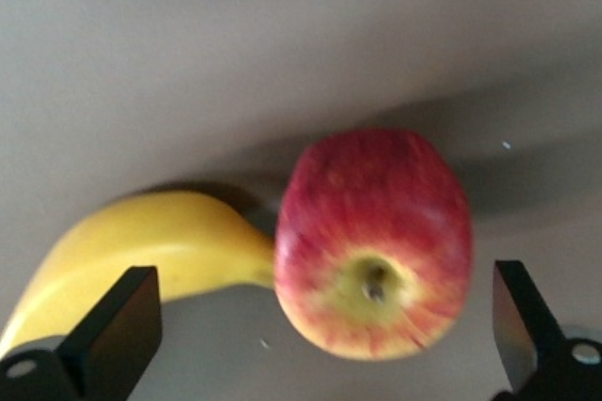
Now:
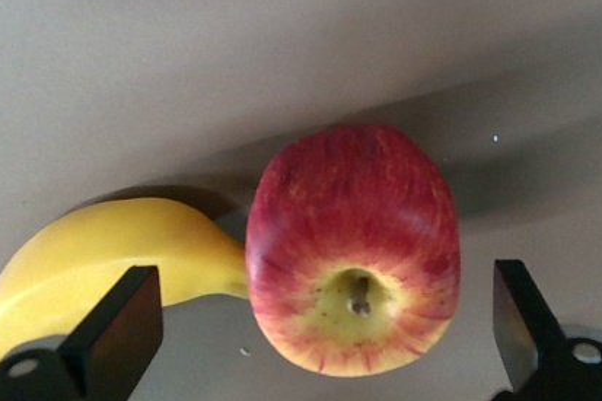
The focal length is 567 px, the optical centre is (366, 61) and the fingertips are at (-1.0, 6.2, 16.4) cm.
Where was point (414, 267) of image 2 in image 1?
[430, 261]
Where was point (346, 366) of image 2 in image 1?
[353, 346]
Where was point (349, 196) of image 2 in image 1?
[383, 189]
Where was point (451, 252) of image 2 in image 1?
[463, 250]
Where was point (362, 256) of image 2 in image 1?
[386, 245]
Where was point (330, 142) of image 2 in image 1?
[364, 141]
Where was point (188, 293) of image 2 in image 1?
[218, 282]
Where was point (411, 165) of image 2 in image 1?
[437, 168]
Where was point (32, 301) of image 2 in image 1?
[75, 284]
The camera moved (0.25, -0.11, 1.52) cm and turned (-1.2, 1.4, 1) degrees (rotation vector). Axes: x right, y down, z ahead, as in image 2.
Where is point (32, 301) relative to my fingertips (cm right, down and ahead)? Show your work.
In image 1: (75, 284)
Lens distortion: small
Corrected for the turn = (75, 284) rotated by (1.2, -1.4, -1) degrees = (64, 278)
Disparity in x = 64 - 32 = 32 px
Pixels from centre = 64 - 366 = -302 px
Depth = (focal length * move right - pixels from centre * move ahead) / disparity = (567 * 0.25 - (-302) * 1.52) / 32 = (141.75 - (-459.04)) / 32 = 600.79 / 32 = 18.8 cm
Right of the camera = (x - centre x) * depth / focal length = (32 - 366) * 18.8 / 567 = -11.1 cm
Down from the camera = (y - centre y) * depth / focal length = (301 - 61) * 18.8 / 567 = 8.0 cm
Offset = (right, down, depth) - fingertips = (-11.1, 8.0, 18.8) - (-1.0, 6.2, 16.4) = (-10.1, 1.8, 2.4) cm
Is that point where the fingertips would close? no
